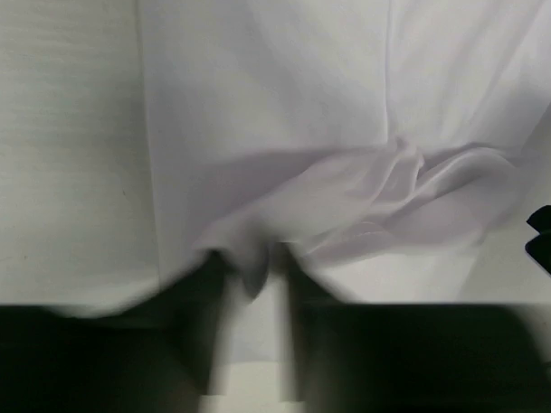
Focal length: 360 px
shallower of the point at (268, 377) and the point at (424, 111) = the point at (424, 111)
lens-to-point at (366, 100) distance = 17cm
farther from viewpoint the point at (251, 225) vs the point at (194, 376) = the point at (251, 225)
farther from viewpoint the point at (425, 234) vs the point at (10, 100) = the point at (425, 234)
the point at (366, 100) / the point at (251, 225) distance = 8cm
